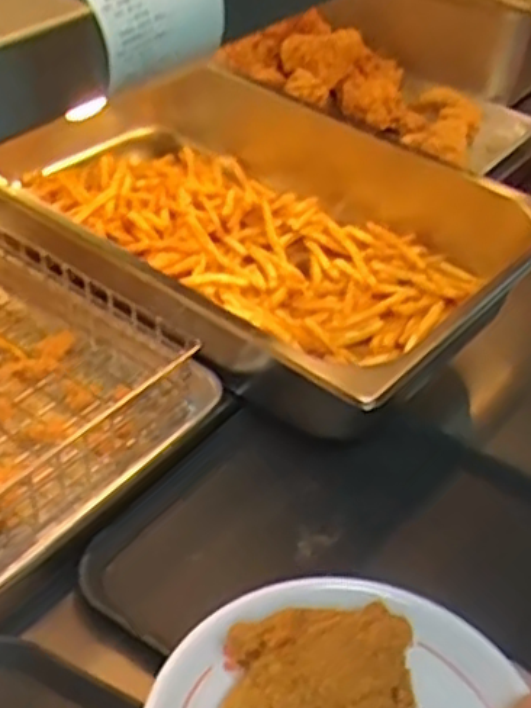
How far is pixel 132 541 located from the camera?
2.039 feet

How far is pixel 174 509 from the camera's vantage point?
64.2 cm

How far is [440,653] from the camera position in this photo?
0.51 meters

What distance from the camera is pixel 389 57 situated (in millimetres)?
1078

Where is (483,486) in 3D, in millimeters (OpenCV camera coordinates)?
(172, 105, 686)

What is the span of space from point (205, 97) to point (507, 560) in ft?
1.84

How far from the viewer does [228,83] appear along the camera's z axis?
913 mm

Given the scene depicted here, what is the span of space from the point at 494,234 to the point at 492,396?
2.781ft

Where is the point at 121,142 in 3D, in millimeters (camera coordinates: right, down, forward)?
(-151, -219, 939)

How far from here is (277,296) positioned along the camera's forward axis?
753 mm

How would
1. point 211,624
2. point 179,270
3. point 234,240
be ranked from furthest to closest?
point 234,240 → point 179,270 → point 211,624

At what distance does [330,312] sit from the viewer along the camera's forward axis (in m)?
0.77

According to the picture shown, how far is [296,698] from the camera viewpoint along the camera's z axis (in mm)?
449

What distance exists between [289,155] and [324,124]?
6.5 centimetres

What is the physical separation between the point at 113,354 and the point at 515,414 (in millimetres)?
1070

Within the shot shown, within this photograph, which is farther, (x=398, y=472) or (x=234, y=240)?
(x=234, y=240)

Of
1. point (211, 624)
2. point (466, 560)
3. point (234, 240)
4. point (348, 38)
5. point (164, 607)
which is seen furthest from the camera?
point (348, 38)

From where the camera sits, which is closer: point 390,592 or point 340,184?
point 390,592

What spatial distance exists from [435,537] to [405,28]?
620mm

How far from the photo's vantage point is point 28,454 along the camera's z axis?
0.63m

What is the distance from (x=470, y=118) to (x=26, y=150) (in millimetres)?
483

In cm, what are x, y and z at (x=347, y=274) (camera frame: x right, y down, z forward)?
(7.5, -7.2, 81.5)

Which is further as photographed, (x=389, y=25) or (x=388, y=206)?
(x=389, y=25)
